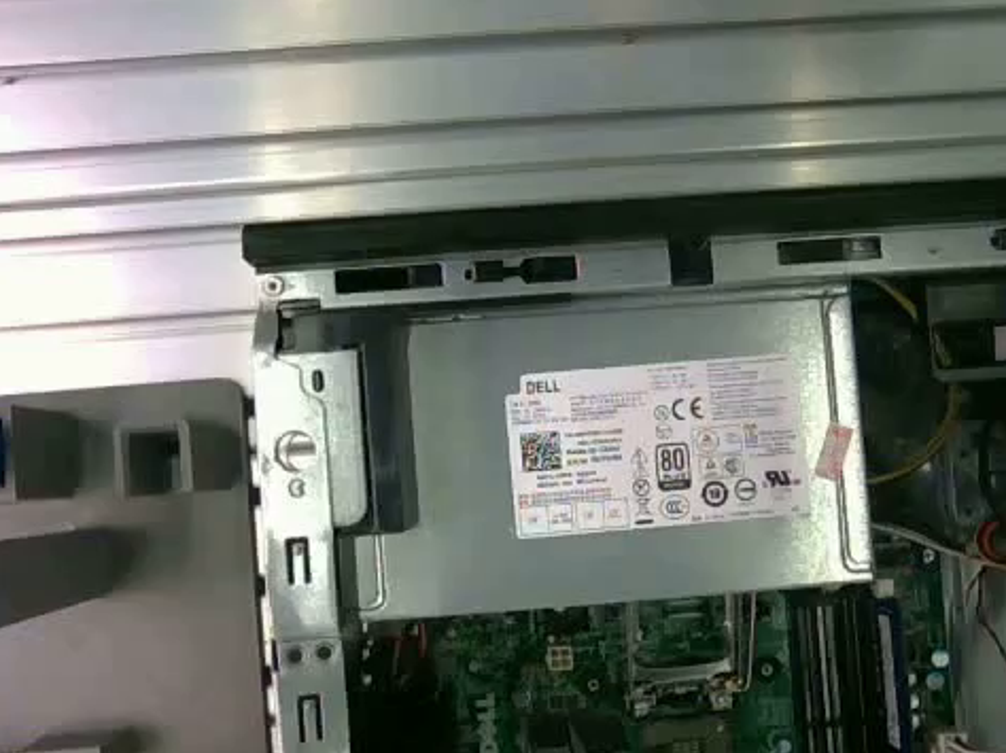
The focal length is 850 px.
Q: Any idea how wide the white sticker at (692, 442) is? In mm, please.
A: 41 mm
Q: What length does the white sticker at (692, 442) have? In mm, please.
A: 76 mm
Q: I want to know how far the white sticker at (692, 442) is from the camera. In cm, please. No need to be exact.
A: 22 cm
